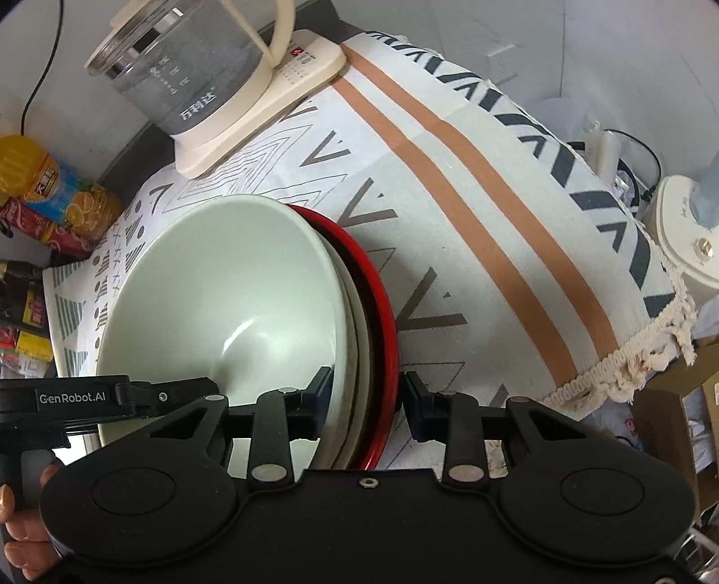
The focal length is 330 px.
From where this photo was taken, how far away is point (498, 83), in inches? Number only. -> 24
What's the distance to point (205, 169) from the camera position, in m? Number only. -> 0.30
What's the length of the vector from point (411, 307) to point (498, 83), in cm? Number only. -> 69
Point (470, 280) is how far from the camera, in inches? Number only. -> 8
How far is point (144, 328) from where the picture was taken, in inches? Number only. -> 6
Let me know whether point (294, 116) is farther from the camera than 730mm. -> nope
